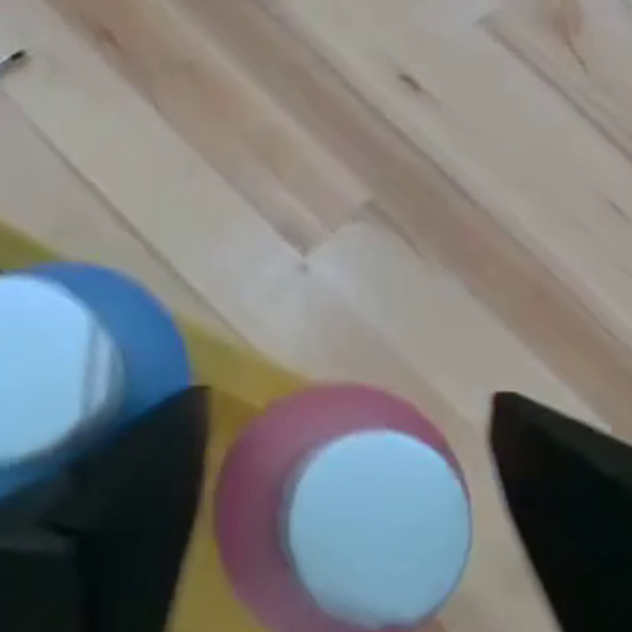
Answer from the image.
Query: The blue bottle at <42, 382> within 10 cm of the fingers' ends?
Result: yes
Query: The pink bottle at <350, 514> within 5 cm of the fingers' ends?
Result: yes
